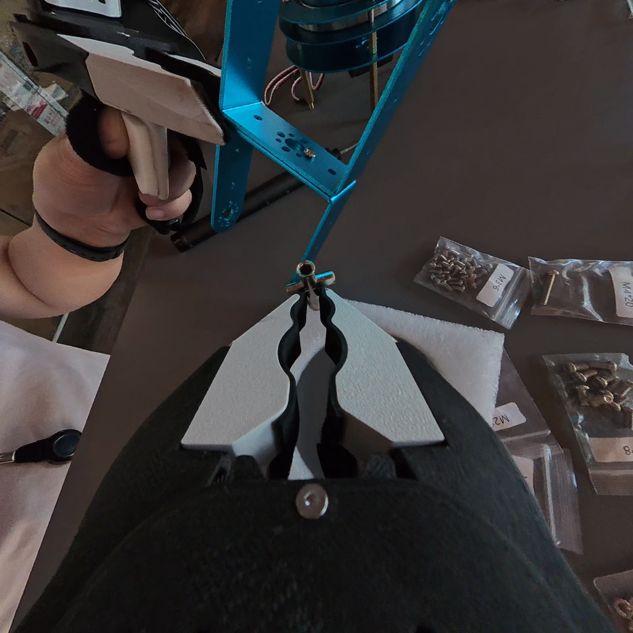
sensor-to-point at (324, 359) distance: 17 centimeters
the point at (256, 187)–the point at (623, 322) distance: 27 centimeters
which farther the point at (623, 322) vs the point at (296, 212): the point at (296, 212)
closer to viewer the point at (256, 187) vs the point at (141, 245): the point at (256, 187)
the point at (378, 193) camera distance: 21 centimeters
